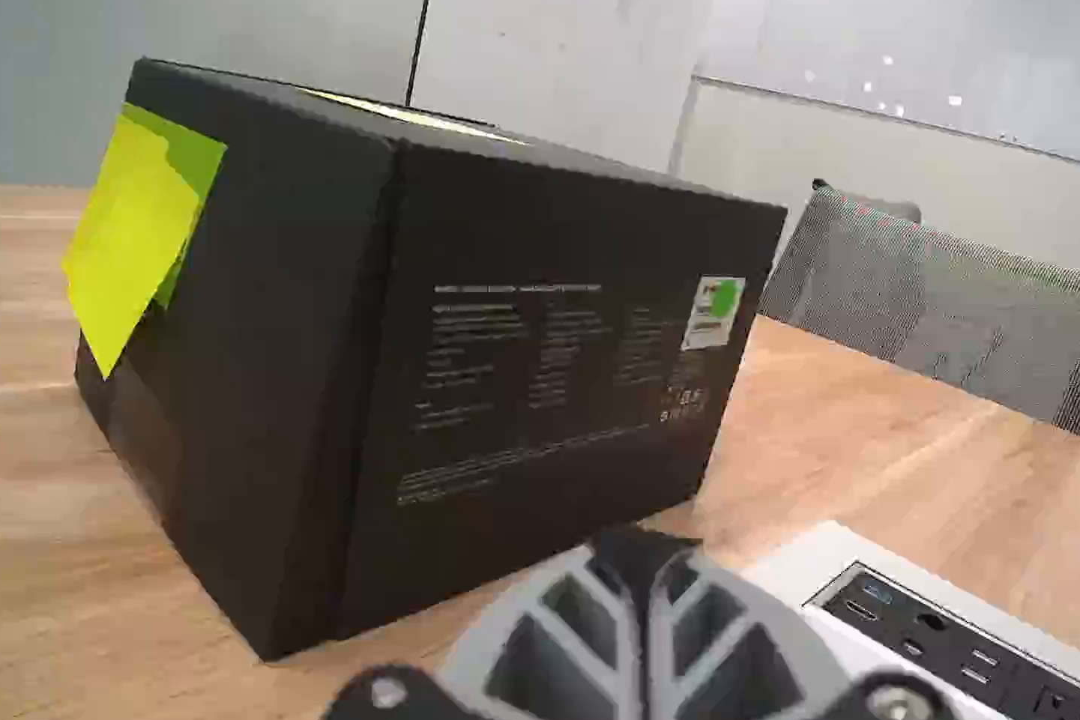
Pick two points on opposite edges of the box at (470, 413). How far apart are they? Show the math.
Physical size ≈ 25.7 cm
Edges: (130, 338), (706, 465)
Size in the image = √((706 − 130)² + (465 − 338)²) = 590 px
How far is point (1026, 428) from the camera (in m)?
0.706
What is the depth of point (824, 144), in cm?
270.8
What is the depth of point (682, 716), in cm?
7.2
